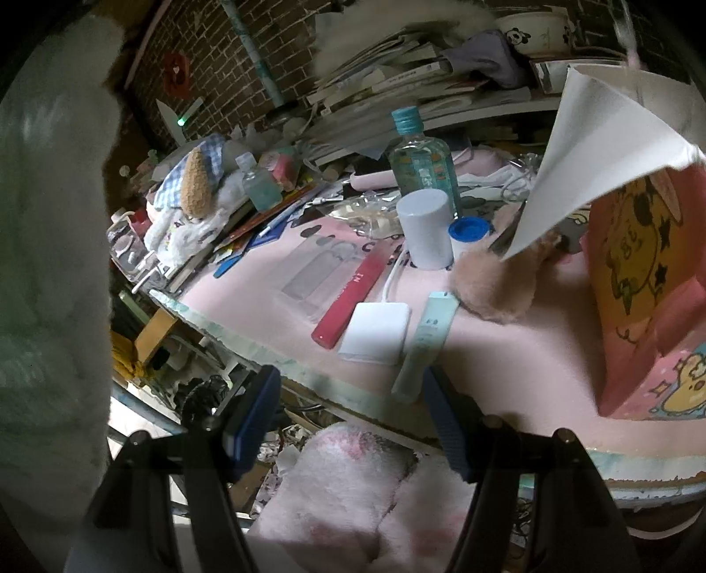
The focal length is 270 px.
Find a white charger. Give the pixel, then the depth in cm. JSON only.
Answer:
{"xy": [375, 332], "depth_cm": 17.1}

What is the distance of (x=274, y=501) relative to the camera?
28.4 cm

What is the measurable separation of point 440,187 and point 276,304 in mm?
181

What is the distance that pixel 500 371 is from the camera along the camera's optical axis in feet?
0.426

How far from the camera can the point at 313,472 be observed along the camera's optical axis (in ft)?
0.952

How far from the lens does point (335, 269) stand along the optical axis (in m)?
0.253

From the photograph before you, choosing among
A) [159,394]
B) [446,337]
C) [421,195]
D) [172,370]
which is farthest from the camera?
[172,370]

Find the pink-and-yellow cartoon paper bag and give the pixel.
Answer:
[648, 291]

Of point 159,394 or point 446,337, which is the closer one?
point 446,337

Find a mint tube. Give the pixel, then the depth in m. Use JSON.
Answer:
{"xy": [423, 341], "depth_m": 0.150}

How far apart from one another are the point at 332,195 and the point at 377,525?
1.513 feet

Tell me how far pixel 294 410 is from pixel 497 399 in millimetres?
782

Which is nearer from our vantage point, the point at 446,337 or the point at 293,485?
the point at 446,337

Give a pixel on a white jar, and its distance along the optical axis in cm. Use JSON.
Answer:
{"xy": [426, 229], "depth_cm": 17.8}

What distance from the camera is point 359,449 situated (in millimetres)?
304

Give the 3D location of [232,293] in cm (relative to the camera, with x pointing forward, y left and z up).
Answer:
(30.1, 14.5, 0.6)

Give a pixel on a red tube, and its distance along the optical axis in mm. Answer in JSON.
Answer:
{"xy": [353, 293], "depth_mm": 199}

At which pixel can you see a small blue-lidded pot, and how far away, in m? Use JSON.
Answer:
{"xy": [468, 232], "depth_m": 0.170}

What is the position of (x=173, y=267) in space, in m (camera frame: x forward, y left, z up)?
(0.364, 0.289, 0.050)

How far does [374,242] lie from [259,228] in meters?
0.223

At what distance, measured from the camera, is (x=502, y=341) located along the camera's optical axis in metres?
0.141

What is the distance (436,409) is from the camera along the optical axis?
0.093 meters

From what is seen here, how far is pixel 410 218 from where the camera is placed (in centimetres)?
17.8
